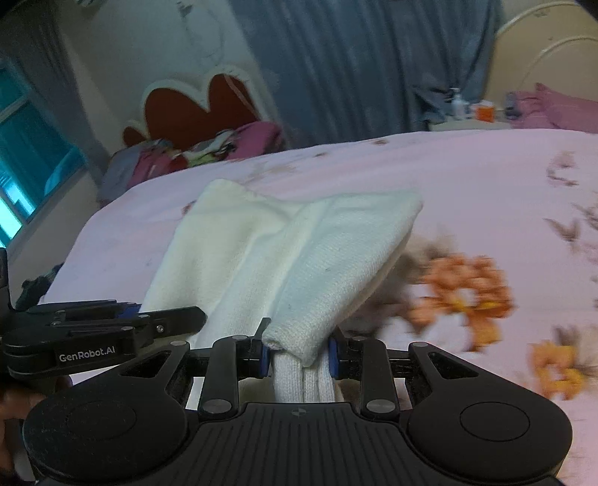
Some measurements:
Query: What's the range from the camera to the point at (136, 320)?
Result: Its depth is about 14.5 centimetres.
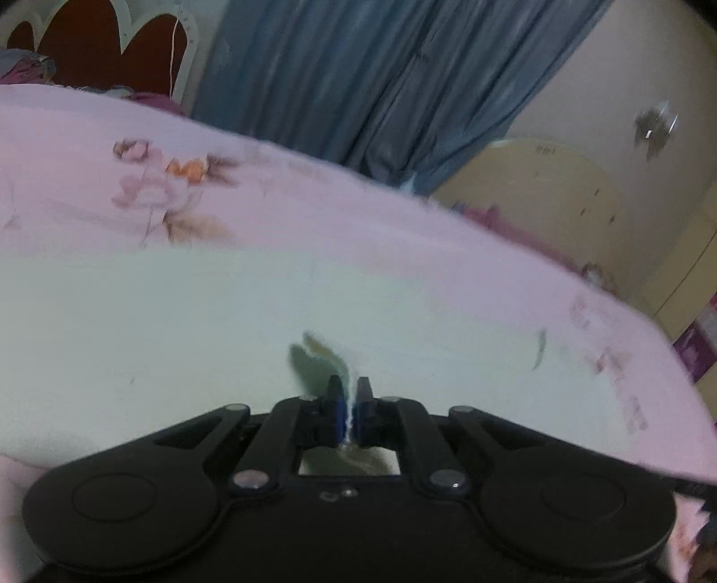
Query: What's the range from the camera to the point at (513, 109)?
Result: Its depth is about 119.2 centimetres.
